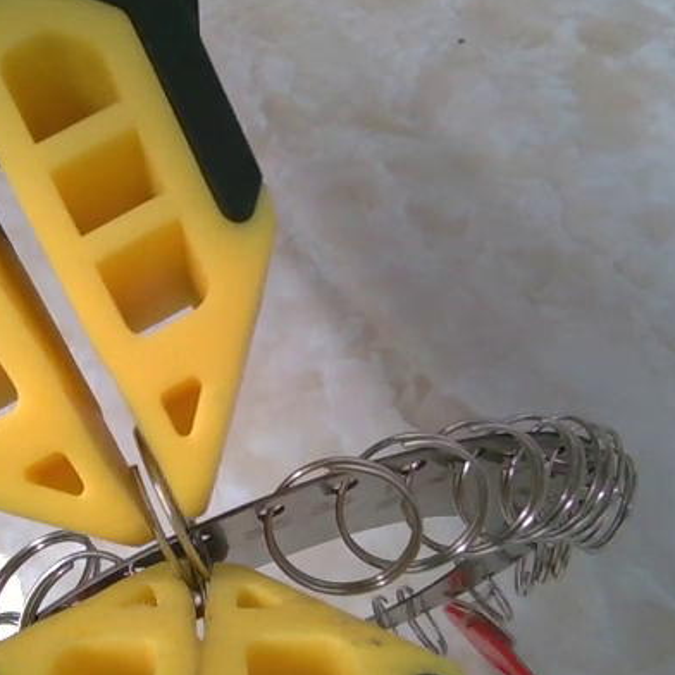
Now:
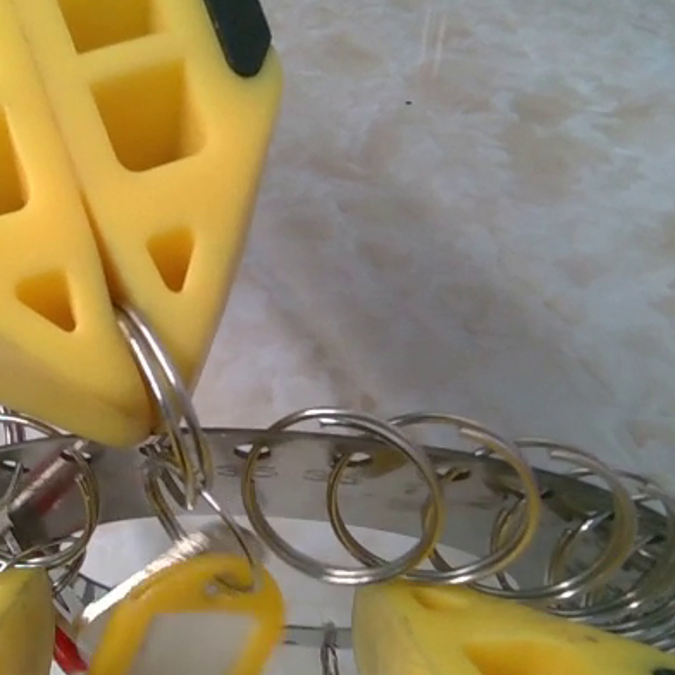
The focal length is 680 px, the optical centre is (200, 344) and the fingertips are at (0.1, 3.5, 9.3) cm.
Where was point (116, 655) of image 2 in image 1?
out of view
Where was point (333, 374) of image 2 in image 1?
[385, 355]
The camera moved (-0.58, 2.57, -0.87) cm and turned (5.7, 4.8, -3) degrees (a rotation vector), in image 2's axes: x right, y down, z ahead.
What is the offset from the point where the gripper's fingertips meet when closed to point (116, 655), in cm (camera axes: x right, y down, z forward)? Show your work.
Same point in image 1: out of view, so can't triangulate
Depth by eye ≈ 8.0 cm
Right of the camera = (x - centre x) · depth / focal length = (116 - 200) · 8.0 / 680 = -1.0 cm
Down from the camera = (y - centre y) · depth / focal length = (655 - 344) · 8.0 / 680 = 3.7 cm
From the fingertips = (right, down, depth) - fingertips = (-1.0, 3.7, 8.0) - (0.1, 3.5, 9.3) = (-1.1, 0.2, -1.3) cm
Would closing now pinch that exact spot? yes
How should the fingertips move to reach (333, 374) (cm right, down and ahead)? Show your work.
Same point in image 1: (385, 355)
Lens distortion: small
With the camera's turn undone = (385, 355) rotated by (-5.7, -4.8, 3) degrees = (324, 430)
Parallax in y = 430 - 374 = 56 px
Pixels from centre = 430 - 344 = 86 px
Depth = (focal length · move down - pixels from centre · move ahead) / parallax = (680 · 2.57 - 86 · (-0.87)) / 56 = (1747.6 - (-74.82)) / 56 = 1822.42 / 56 = 32.5 cm
Right of the camera = (x - centre x) · depth / focal length = (333 - 200) · 32.5 / 680 = 6.4 cm
Down from the camera = (y - centre y) · depth / focal length = (374 - 344) · 32.5 / 680 = 1.4 cm
From the fingertips = (right, down, depth) - fingertips = (6.4, 1.4, 32.5) - (0.1, 3.5, 9.3) = (6.3, -2.1, 23.2) cm
Would closing now pinch that exact spot? no
